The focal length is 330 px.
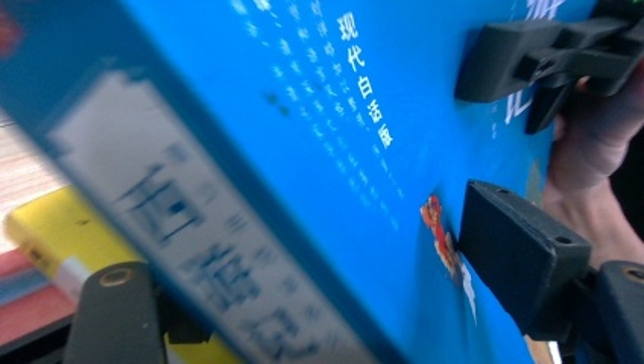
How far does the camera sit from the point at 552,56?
0.090 metres

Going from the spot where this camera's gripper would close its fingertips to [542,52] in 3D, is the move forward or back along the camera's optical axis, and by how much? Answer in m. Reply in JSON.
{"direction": "back", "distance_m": 0.023}

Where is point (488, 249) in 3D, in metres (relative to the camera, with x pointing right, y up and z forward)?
(0.048, -0.019, 0.095)

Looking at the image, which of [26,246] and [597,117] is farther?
[597,117]

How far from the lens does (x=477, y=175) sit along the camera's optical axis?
12.3 cm

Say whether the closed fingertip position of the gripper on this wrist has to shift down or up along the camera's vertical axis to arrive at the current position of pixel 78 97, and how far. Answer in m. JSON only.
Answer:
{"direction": "up", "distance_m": 0.020}

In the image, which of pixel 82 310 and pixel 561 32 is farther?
pixel 561 32

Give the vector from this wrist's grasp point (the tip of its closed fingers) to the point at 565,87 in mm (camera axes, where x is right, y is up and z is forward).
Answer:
(88, 46, 17)

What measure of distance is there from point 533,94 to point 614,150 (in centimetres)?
5.5

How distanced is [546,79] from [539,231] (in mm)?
53

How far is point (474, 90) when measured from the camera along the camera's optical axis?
89 millimetres

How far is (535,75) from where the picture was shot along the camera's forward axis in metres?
0.092

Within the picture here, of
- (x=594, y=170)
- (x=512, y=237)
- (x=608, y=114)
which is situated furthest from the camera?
(x=594, y=170)

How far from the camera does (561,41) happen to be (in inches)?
3.85

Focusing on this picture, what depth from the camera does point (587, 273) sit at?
0.077m

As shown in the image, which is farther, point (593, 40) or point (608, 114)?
point (608, 114)

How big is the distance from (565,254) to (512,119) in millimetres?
81

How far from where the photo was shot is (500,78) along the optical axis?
0.086m

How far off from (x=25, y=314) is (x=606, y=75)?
18.1 cm

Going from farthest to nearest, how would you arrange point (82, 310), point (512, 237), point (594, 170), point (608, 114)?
point (594, 170), point (608, 114), point (512, 237), point (82, 310)

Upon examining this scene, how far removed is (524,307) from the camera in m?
0.083

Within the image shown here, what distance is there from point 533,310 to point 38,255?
13.7 centimetres

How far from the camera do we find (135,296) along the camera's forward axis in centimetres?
6.6

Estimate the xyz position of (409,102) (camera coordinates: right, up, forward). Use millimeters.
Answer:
(21, 20, 80)

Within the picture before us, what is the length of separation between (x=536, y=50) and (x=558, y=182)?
13.7cm

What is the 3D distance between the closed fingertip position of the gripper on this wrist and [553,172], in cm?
15.2

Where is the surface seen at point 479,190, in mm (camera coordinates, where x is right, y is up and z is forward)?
(47, -2, 98)
